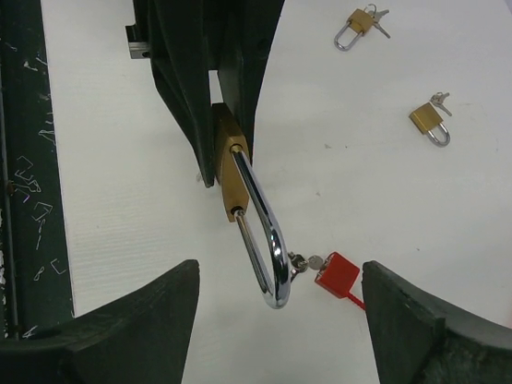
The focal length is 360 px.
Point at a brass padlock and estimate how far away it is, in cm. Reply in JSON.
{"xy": [424, 117], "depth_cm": 45.5}
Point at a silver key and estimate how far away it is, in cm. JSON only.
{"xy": [437, 99], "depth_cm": 48.5}
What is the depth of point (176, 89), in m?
0.210
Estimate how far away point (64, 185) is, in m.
0.310
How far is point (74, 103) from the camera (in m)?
0.338
